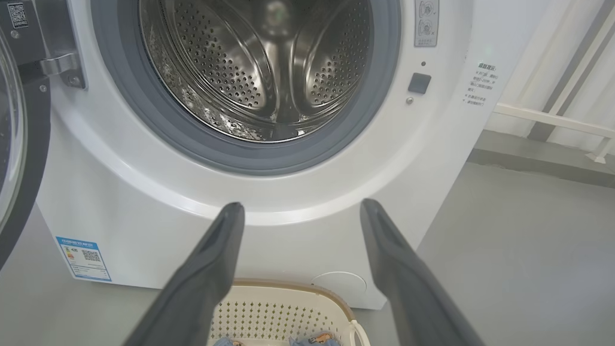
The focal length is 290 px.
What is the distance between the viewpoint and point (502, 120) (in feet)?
4.41

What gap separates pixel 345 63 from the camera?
0.62 m

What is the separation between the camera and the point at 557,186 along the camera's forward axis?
3.879 feet

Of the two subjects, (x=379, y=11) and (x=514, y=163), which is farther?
(x=514, y=163)

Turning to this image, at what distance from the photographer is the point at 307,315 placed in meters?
0.48

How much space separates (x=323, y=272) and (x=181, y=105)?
341 mm

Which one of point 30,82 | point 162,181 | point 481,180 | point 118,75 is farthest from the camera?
point 481,180

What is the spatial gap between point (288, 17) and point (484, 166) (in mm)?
1057

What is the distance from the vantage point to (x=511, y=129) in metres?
1.37

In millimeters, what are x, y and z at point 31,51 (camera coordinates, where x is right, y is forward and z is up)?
(-260, 262, 114)

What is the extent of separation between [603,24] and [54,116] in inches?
63.48

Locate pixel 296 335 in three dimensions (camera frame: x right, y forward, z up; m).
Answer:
(-0.018, 0.500, -0.269)

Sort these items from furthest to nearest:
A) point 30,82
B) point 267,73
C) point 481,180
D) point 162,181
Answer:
point 481,180, point 267,73, point 162,181, point 30,82

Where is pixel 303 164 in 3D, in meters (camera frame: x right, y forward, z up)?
(-0.006, 0.397, 0.011)

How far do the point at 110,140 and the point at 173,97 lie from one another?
95 mm

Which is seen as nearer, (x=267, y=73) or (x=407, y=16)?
(x=407, y=16)

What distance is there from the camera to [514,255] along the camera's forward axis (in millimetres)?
794

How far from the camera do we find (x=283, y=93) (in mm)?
660

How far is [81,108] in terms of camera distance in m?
0.34

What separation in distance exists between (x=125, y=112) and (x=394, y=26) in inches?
12.74

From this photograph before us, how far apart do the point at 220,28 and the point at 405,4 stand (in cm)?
40.6

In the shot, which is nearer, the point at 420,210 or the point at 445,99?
the point at 445,99

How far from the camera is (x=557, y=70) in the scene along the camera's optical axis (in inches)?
43.99
